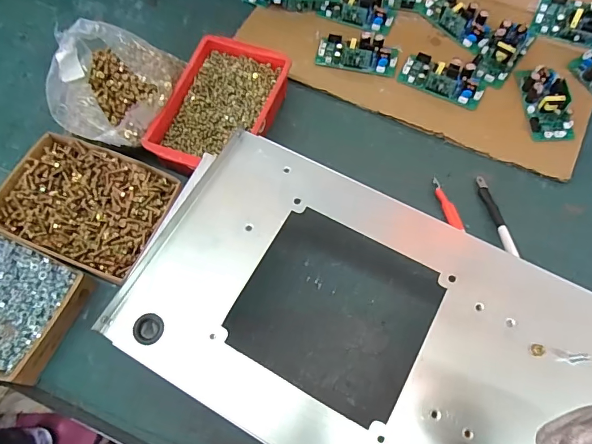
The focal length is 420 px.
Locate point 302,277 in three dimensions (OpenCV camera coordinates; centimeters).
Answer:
(0.7, 6.8, 51.0)

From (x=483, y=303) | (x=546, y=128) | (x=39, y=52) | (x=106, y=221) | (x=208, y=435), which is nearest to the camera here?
(x=483, y=303)

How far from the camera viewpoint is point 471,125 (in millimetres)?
588

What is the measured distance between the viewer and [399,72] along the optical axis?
0.620m

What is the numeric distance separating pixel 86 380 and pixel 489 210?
1.697 feet

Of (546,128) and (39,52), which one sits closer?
(546,128)

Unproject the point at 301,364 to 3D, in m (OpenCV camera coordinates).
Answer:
(0.006, 0.162, 0.473)

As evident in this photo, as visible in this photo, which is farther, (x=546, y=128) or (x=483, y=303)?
(x=546, y=128)

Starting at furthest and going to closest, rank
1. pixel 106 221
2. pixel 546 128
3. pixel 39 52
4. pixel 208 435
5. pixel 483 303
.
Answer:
1. pixel 39 52
2. pixel 546 128
3. pixel 106 221
4. pixel 208 435
5. pixel 483 303

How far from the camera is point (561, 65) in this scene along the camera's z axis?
0.617 meters

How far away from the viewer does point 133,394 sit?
455 millimetres

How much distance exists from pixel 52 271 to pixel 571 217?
2.107 feet

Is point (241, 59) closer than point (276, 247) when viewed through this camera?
No

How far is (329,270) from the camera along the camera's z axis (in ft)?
1.688

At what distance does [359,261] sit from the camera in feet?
1.694

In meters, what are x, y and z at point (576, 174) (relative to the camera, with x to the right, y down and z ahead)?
(0.367, -0.062, 0.556)

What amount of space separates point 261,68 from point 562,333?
0.463 meters

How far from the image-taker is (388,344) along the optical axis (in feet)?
1.566

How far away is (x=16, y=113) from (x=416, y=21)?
2.039 feet

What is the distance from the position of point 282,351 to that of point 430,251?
214 millimetres

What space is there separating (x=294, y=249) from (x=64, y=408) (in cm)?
31.6

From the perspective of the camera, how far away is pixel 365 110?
0.607 meters

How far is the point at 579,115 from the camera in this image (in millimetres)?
586
